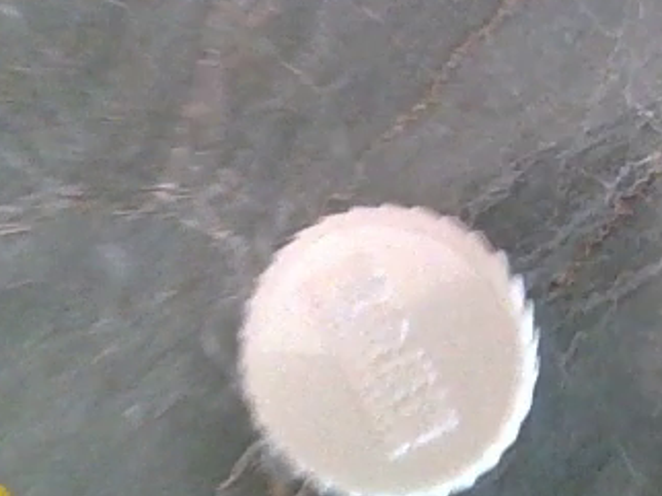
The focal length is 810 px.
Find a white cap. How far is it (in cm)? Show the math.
Position in the image: (387, 340)
Opposite edges: (241, 358), (535, 358)
Apparent size = 535 - 241 = 294 px
Actual size: about 4.1 cm
Depth = focal length * actual size / apparent size = 810 * 4.1 / 294 = 11.3 cm
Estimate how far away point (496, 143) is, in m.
0.122
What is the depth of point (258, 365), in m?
0.112
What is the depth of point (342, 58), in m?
0.126
